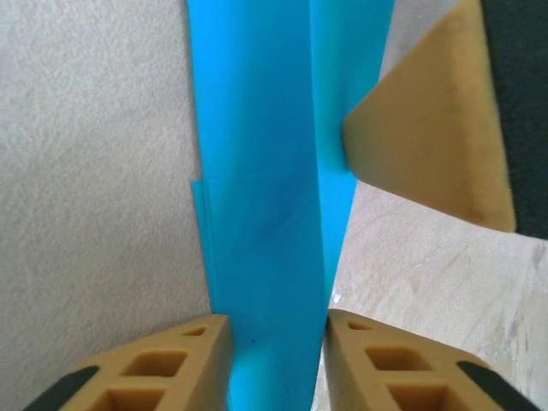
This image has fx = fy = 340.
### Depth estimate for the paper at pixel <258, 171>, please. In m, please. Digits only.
0.089

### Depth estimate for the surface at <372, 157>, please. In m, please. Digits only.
0.076

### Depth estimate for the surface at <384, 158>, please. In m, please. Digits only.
0.071

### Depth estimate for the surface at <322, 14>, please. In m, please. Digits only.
0.091

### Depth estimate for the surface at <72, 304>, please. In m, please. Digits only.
0.074

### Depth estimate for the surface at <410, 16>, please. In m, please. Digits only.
0.136

